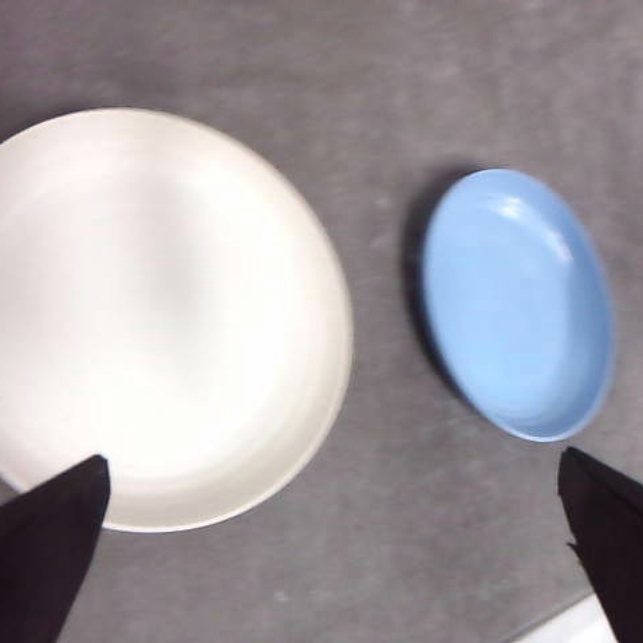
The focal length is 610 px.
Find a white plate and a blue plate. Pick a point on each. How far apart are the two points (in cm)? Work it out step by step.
White plate: at (133, 315), depth: about 30.7 cm
Blue plate: at (517, 307), depth: about 46.5 cm
Gap across the image: about 24.1 cm
Depth gap = 46.5 - 30.7 = 15.8 cm
Straight-line distance = sqrt(gap across the image^2 + depth gap^2) = sqrt(24.1^2 + 15.8^2) = 28.8 cm
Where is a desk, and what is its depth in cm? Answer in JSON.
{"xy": [379, 79], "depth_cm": 43.8}
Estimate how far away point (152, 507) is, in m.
0.28
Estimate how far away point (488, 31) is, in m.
0.53
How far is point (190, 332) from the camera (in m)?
0.32
